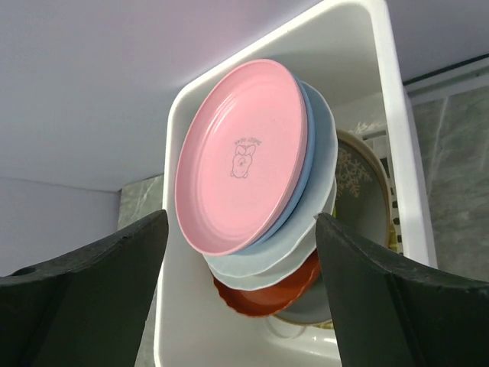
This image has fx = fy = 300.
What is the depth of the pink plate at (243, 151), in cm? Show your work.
True size: about 19.0 cm
Edges: (209, 255), (274, 62)
Size in pixels = sqrt((274 - 209)^2 + (255 - 62)^2) = 204 px
Depth = focal length * true size / size in pixels = 300 * 19.0 / 204 = 27.9 cm
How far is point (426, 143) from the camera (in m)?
0.335
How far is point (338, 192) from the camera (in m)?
0.324
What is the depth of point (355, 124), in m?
0.370
